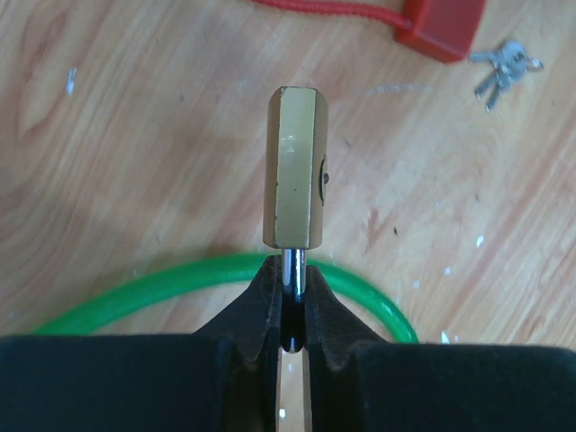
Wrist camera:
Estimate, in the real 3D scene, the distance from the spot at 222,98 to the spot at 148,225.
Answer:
roughly 2.5 inches
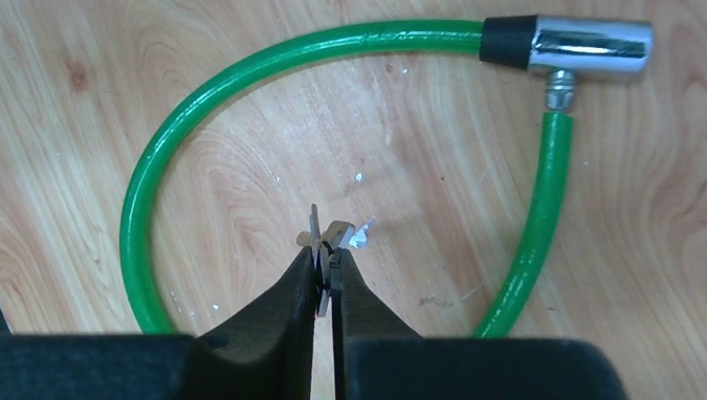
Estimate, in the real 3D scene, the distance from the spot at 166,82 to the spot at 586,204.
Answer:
roughly 8.1 inches
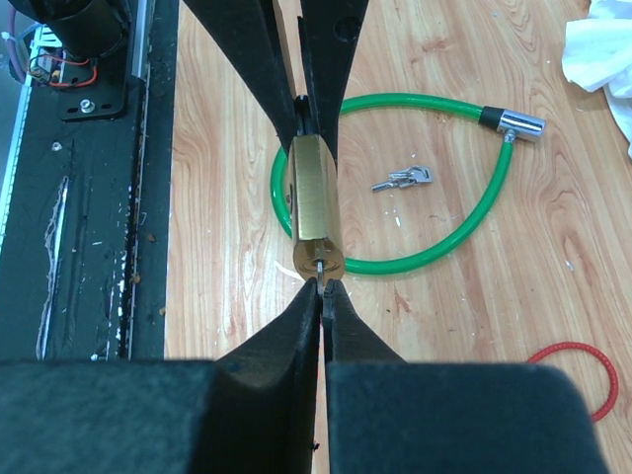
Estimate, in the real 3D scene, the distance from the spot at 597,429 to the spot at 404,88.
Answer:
roughly 13.6 inches
